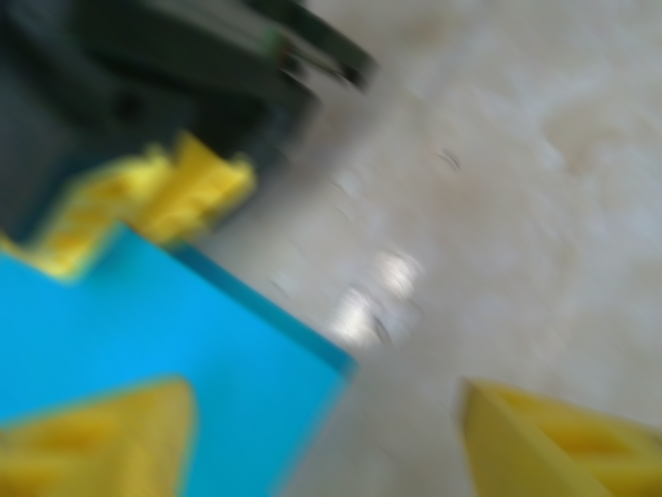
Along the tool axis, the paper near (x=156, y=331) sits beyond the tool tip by 2.9 centimetres.
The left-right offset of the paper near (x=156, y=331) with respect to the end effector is 5.1 centimetres left.
